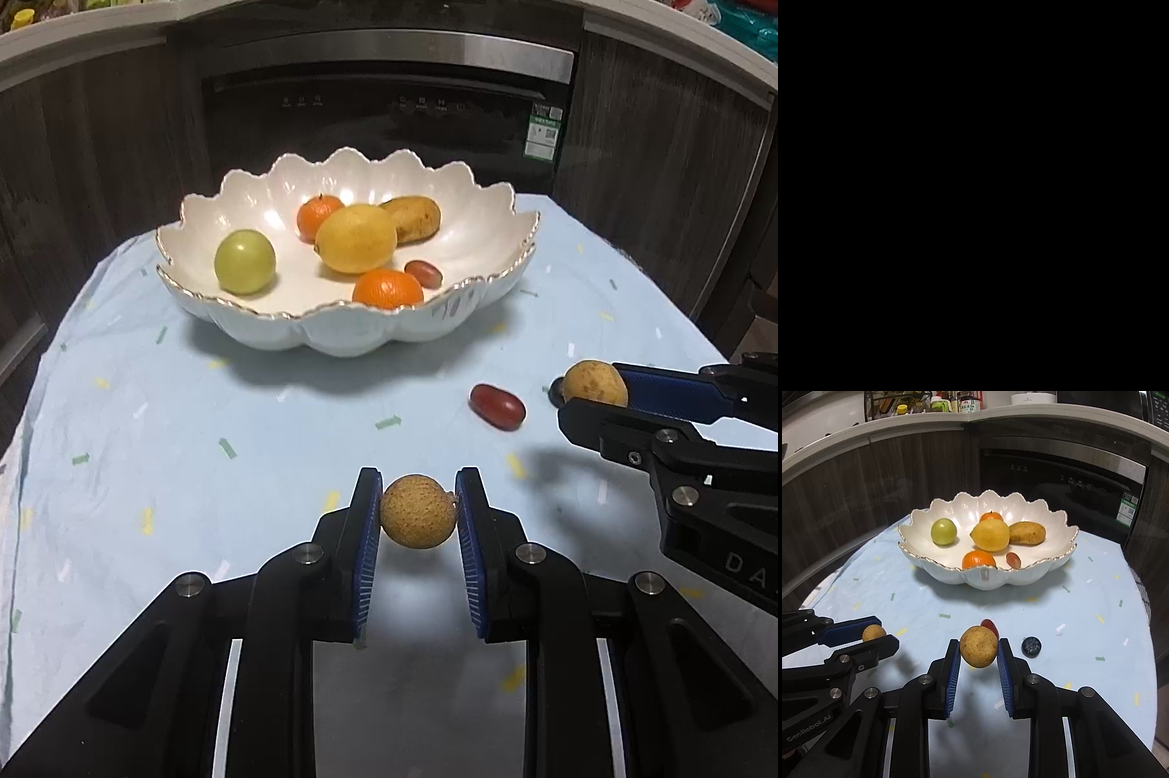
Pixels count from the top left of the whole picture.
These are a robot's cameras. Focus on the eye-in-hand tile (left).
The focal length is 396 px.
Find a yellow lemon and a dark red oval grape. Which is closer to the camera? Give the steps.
Yellow lemon: at (357, 239), depth: about 26.8 cm
Dark red oval grape: at (497, 406), depth: about 21.2 cm
Depths: 21.2 < 26.8
Closer to the camera: dark red oval grape
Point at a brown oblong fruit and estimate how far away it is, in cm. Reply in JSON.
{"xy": [413, 219], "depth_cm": 32.3}
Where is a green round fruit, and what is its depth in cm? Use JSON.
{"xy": [245, 262], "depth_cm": 25.1}
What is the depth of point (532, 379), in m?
0.245
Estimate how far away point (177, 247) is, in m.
0.238
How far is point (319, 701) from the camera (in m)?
0.111
